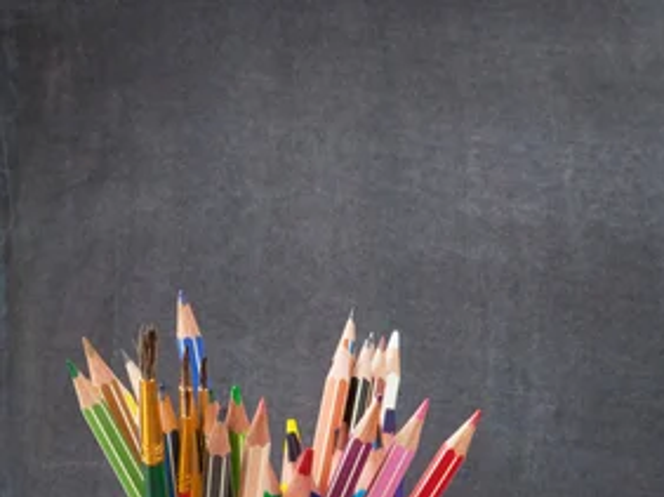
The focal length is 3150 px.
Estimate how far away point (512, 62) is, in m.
1.261
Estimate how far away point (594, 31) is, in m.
1.260
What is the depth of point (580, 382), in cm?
128.9
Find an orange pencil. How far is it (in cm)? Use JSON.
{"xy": [333, 408], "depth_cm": 98.9}
